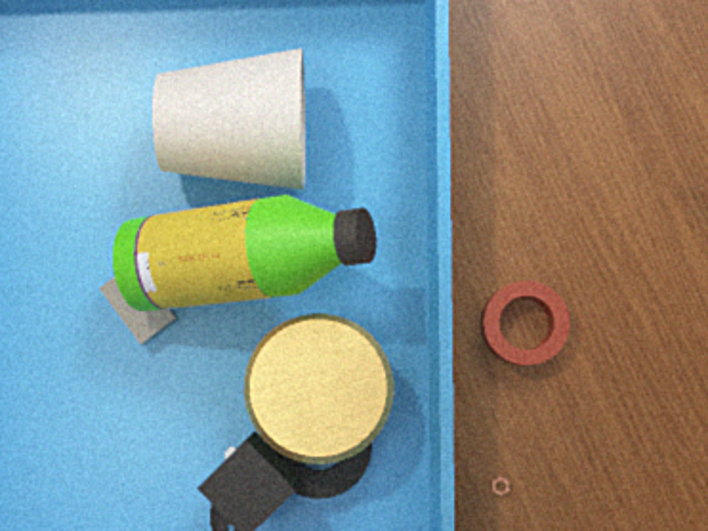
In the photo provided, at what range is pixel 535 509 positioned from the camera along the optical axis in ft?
2.149

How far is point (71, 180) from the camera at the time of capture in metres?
0.671

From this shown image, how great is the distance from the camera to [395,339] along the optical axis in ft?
2.174

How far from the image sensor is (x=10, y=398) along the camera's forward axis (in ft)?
2.151

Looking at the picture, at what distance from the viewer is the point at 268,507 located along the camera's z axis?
0.594 meters

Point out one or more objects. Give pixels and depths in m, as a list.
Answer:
- block (250, 484): 0.594 m
- can (319, 388): 0.605 m
- bottle (235, 253): 0.577 m

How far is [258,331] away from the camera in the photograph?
2.172 feet

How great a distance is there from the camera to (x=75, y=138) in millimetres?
675

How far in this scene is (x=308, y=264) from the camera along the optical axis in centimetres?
57.4
